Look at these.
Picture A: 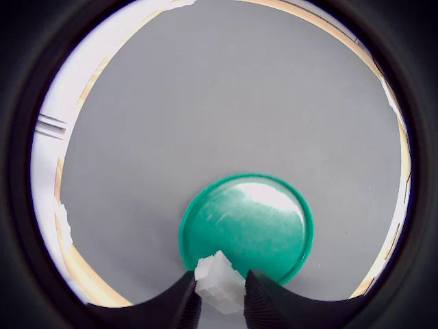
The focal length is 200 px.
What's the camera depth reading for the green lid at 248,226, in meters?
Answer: 0.112
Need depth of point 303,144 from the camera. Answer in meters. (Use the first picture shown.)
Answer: 0.116
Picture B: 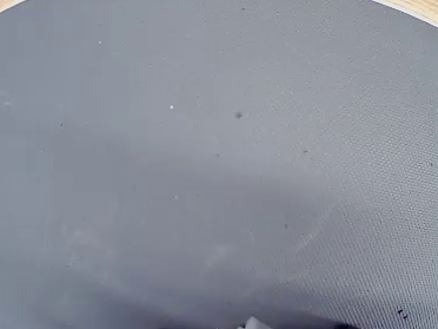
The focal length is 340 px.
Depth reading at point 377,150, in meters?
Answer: 0.075
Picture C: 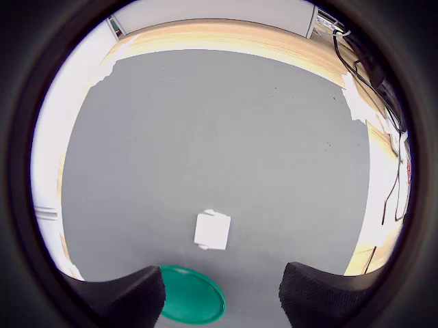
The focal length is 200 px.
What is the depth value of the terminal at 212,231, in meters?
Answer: 0.147
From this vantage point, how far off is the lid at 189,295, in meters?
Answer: 0.134
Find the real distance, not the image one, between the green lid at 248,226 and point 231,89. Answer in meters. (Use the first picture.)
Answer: 0.091
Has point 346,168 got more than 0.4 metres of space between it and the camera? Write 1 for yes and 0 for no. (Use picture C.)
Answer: 0
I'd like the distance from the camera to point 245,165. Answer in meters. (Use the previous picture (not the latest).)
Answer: 0.082
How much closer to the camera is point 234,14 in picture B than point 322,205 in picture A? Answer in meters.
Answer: 0.026
